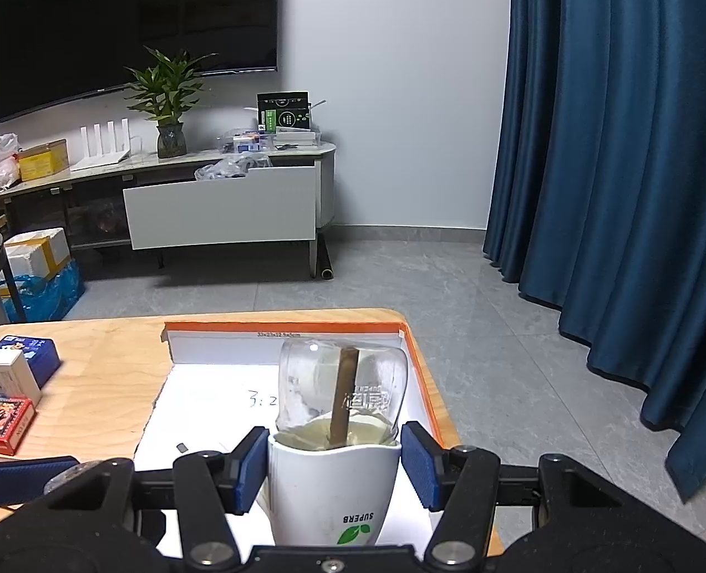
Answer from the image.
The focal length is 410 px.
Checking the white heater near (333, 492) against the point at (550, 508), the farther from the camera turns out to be the white heater near (333, 492).
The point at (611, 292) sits 0.976 m from the camera.
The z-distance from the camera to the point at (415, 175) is 1.672 m.
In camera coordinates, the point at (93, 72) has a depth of 1.232 m.
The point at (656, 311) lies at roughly 0.854 m from the camera.
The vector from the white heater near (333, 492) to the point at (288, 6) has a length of 1.679 m.
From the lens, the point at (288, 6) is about 1.308 m away.
